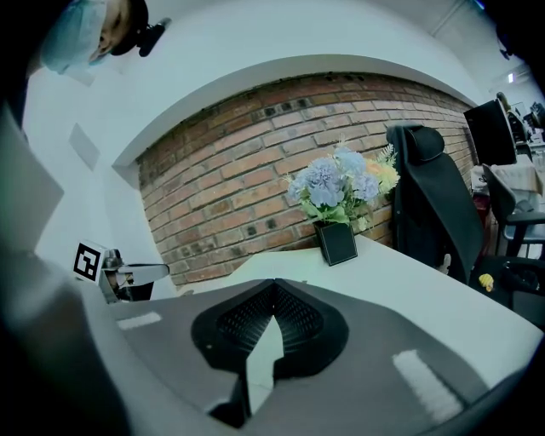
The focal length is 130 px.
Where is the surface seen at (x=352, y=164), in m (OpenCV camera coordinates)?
(0.119, -0.078, 0.173)

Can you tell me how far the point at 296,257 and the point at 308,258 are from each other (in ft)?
0.118

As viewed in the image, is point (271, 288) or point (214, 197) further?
point (214, 197)

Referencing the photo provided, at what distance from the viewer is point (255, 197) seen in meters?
0.447

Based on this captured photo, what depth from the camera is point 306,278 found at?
0.763ft

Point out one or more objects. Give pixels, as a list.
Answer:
- black office chair [434, 205]

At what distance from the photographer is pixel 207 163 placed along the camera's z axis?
1.460 ft

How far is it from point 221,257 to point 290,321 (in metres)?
0.463

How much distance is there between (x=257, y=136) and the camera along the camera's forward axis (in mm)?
429

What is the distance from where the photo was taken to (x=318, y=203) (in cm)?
22.5

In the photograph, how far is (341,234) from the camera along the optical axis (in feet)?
1.010

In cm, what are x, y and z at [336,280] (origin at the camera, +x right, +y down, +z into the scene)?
(14.2, 15.0, 26.4)

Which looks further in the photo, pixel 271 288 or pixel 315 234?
pixel 315 234

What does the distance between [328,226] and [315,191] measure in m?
0.129

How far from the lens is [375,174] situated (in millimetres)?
172

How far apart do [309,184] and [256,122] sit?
1.227ft

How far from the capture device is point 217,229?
465 mm

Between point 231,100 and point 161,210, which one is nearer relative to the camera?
point 231,100
